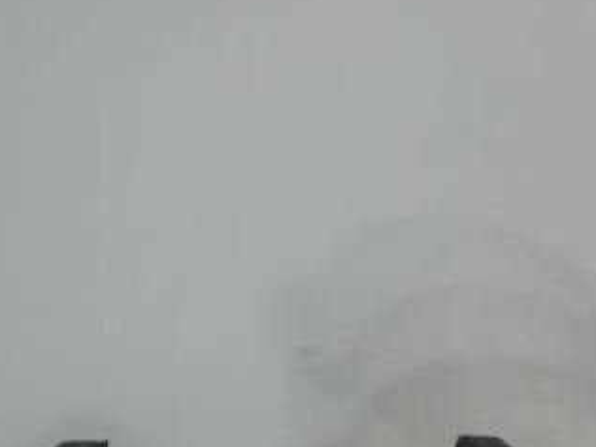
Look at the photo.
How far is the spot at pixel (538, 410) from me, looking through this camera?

220mm.

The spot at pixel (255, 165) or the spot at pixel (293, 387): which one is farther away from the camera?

The spot at pixel (255, 165).

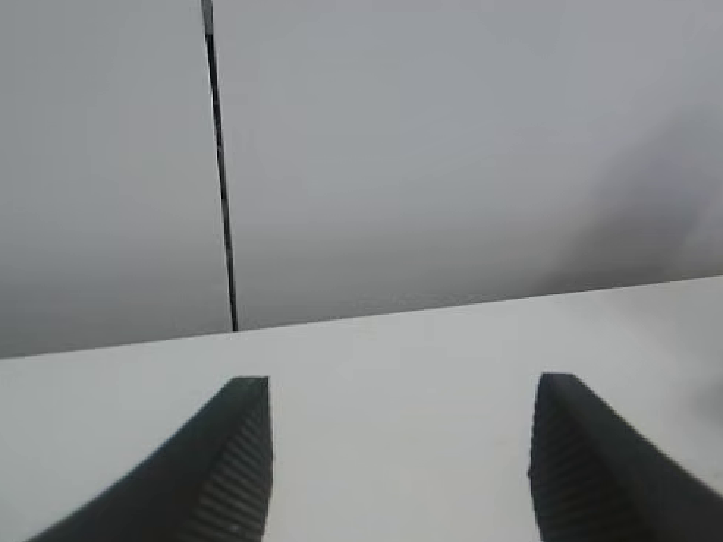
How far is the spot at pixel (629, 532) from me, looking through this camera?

78mm.

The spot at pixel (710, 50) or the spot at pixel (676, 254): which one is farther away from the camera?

The spot at pixel (676, 254).

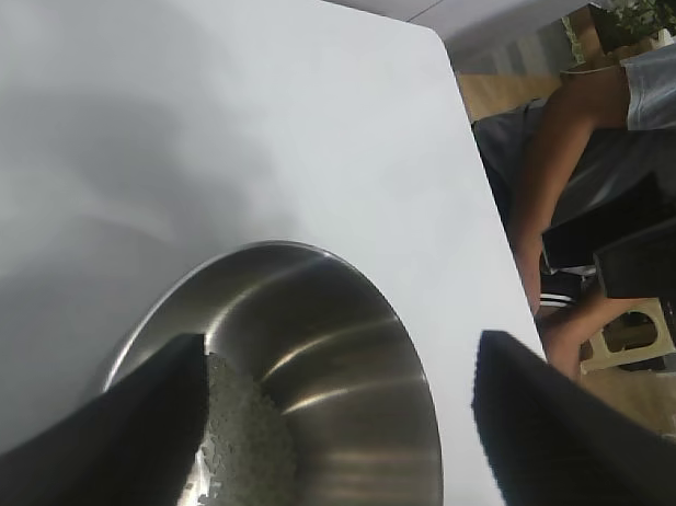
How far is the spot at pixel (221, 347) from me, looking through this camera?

347mm.

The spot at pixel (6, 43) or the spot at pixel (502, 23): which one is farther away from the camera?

The spot at pixel (502, 23).

